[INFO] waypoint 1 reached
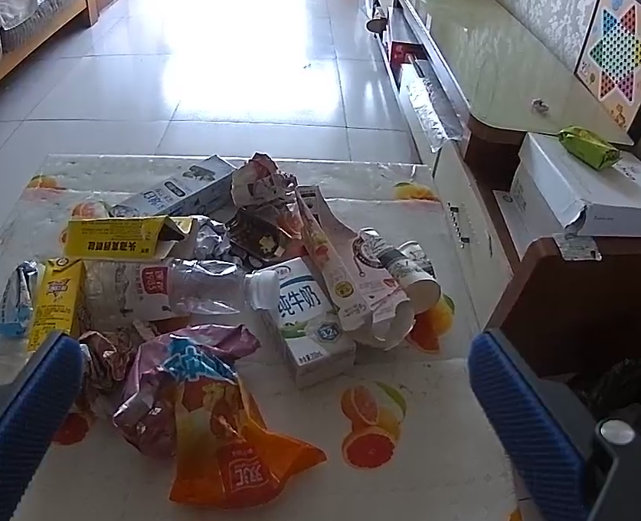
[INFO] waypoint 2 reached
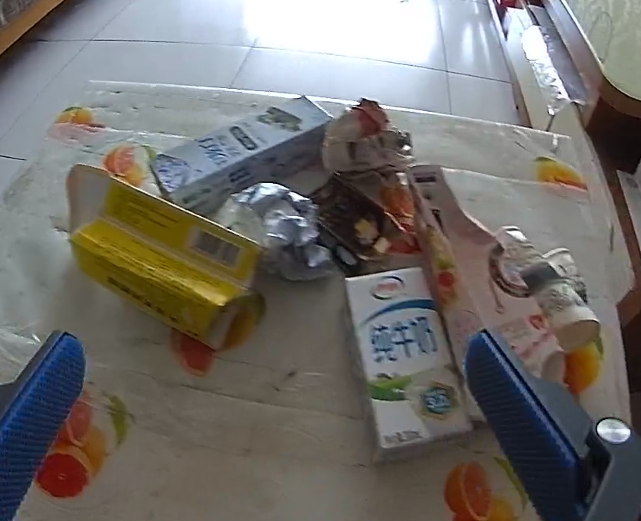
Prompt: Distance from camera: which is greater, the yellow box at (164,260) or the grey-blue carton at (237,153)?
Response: The grey-blue carton.

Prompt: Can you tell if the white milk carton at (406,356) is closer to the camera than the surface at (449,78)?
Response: Yes.

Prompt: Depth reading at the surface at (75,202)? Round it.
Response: Roughly 29 centimetres.

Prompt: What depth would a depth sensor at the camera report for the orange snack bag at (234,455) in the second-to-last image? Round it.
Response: Roughly 31 centimetres.

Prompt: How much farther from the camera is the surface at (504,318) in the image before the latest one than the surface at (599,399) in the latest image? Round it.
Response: 47 centimetres.

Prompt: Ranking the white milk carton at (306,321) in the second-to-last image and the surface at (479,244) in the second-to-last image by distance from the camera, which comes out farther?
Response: The surface at (479,244) in the second-to-last image.

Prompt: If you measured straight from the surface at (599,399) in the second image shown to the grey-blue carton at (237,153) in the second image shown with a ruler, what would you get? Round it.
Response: Roughly 32 centimetres.

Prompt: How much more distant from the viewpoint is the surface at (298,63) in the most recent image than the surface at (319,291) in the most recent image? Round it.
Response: Roughly 94 centimetres.

